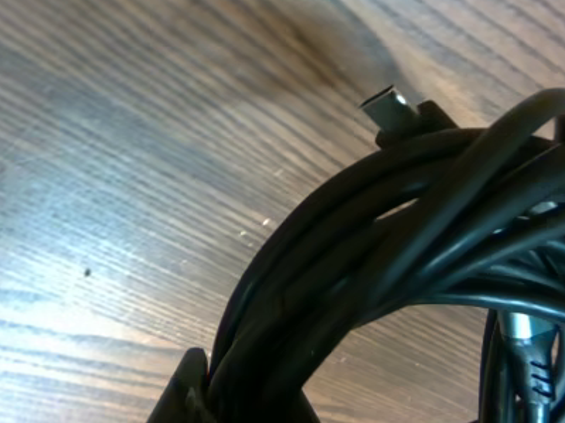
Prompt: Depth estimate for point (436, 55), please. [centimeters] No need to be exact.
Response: The camera sees point (436, 55) at a depth of 16cm.

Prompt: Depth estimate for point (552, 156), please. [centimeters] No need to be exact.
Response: The camera sees point (552, 156) at a depth of 8cm.

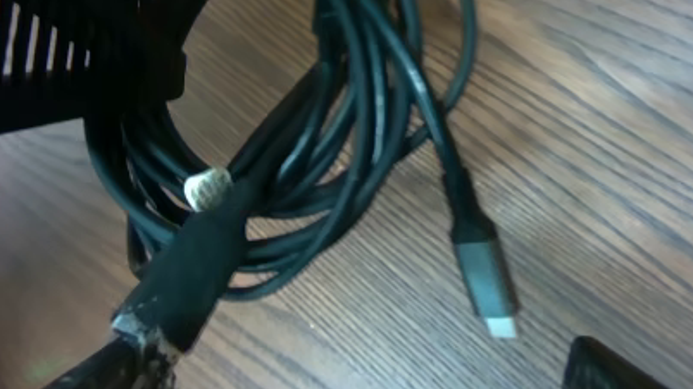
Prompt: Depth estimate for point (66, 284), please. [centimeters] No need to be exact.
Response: The camera sees point (66, 284) at a depth of 34cm.

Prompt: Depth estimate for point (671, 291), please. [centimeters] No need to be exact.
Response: The camera sees point (671, 291) at a depth of 19cm.

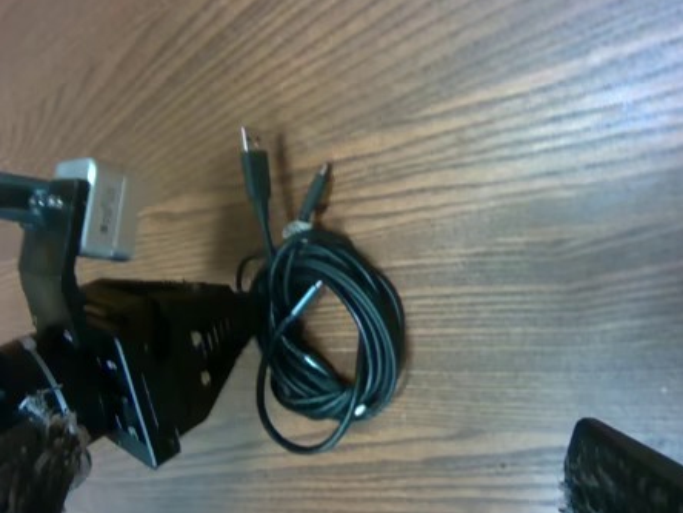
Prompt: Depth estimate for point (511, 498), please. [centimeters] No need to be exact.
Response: The camera sees point (511, 498) at a depth of 25cm.

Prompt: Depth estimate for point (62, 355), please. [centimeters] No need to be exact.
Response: The camera sees point (62, 355) at a depth of 20cm.

